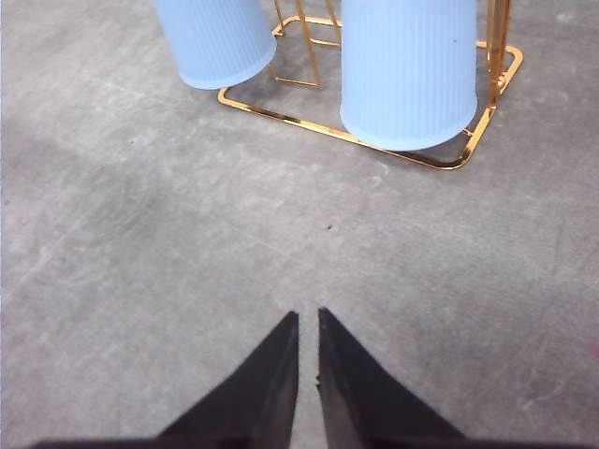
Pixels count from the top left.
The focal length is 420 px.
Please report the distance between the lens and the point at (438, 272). approximately 24.4 cm
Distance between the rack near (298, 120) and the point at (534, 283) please approximately 20.9 cm
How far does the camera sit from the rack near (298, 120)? approximately 34.4 cm
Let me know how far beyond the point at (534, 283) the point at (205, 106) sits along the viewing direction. approximately 16.1 cm
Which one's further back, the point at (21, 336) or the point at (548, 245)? the point at (21, 336)
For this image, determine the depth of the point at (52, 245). approximately 33.5 cm
